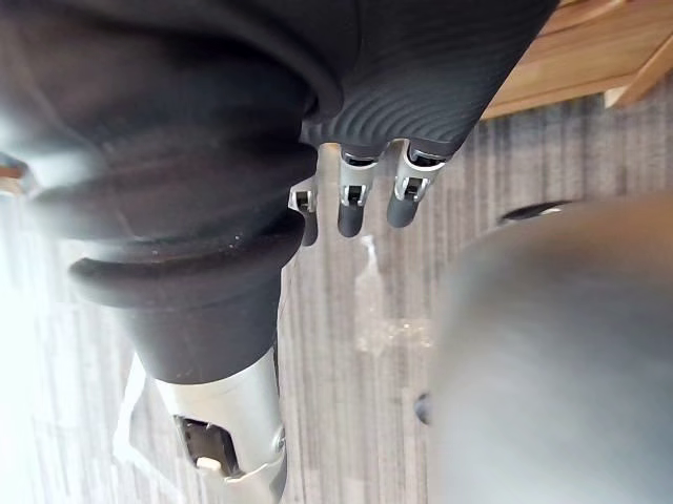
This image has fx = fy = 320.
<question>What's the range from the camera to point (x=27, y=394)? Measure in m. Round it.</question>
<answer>1.09 m</answer>
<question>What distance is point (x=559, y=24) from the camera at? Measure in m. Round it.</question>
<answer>0.23 m</answer>
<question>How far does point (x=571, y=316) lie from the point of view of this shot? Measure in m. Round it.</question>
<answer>0.07 m</answer>
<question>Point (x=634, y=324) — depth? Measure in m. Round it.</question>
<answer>0.07 m</answer>
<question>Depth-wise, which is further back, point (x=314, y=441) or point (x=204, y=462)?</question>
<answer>Point (x=314, y=441)</answer>
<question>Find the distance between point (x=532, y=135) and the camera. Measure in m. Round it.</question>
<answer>0.48 m</answer>
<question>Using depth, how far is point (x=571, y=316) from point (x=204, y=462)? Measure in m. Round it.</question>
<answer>0.09 m</answer>
